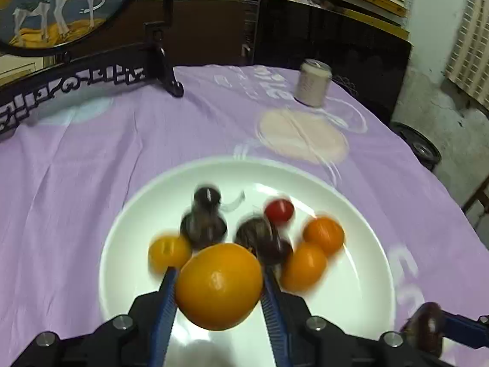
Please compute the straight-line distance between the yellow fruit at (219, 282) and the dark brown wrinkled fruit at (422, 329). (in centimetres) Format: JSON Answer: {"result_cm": 13.2}
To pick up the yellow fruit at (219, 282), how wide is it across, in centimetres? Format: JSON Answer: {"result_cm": 3.3}
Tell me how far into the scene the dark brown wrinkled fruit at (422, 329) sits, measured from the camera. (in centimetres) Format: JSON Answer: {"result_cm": 11.0}
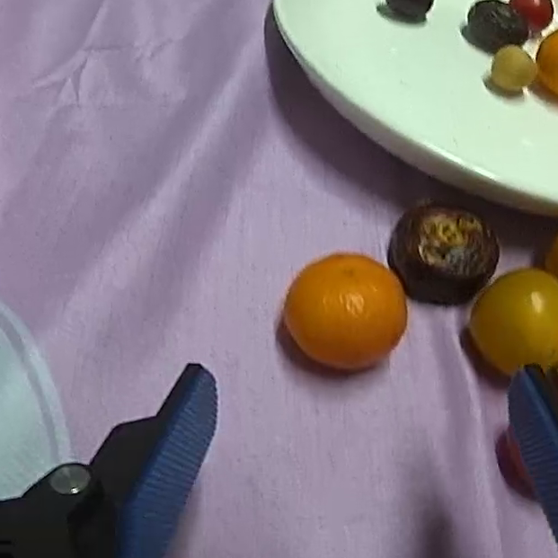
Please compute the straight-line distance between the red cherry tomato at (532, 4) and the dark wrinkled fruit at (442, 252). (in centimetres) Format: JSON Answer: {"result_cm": 21.6}
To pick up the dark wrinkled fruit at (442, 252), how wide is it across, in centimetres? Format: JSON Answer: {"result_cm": 3.9}
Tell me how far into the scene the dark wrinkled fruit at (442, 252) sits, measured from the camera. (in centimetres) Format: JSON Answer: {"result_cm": 19.0}
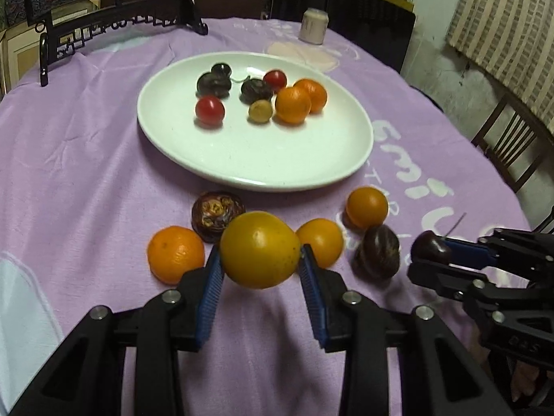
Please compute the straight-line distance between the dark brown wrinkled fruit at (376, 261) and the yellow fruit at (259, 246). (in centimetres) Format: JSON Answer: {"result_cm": 10.3}
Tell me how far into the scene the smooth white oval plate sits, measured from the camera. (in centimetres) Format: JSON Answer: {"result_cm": 23.5}
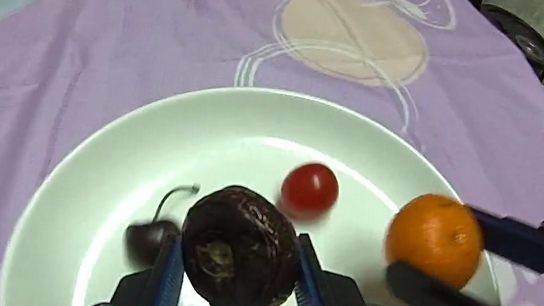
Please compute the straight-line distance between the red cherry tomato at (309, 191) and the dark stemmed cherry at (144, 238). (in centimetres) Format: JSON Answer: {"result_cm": 8.7}
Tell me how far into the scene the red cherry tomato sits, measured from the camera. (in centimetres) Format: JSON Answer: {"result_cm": 19.6}
